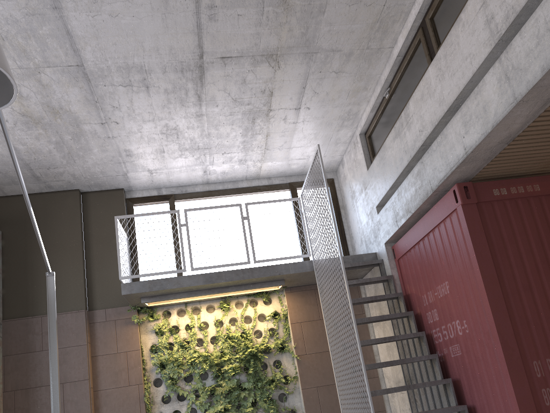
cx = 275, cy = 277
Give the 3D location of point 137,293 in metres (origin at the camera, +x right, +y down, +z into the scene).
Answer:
(-1.88, 0.22, 6.44)

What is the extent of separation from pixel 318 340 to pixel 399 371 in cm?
133

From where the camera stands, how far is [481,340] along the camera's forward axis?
469 centimetres

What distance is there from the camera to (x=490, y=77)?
387cm

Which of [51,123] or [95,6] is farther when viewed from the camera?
[51,123]

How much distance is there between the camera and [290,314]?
7.37 m

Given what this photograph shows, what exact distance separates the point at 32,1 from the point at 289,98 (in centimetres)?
304

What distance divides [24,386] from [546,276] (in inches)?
262

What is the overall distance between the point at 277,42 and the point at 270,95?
0.91 metres

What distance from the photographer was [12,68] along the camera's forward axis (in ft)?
16.1

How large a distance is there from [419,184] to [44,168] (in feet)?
17.1

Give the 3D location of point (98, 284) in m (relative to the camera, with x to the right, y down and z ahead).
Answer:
(-2.71, 0.11, 7.25)

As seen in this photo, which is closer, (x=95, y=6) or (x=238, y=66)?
(x=95, y=6)

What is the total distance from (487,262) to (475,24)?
2.11m

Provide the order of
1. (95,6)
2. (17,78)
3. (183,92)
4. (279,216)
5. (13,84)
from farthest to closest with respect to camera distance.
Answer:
1. (279,216)
2. (183,92)
3. (17,78)
4. (95,6)
5. (13,84)

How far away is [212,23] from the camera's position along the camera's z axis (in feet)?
15.6

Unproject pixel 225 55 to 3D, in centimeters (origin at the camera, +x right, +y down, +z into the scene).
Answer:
(-55, -246, 521)

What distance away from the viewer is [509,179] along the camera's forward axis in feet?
15.9

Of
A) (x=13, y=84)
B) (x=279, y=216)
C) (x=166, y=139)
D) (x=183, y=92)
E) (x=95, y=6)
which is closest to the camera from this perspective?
(x=13, y=84)

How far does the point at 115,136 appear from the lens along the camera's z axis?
20.8ft

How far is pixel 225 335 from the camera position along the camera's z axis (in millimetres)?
7342

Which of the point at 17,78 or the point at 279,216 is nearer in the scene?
the point at 17,78

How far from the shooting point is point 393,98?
593 centimetres
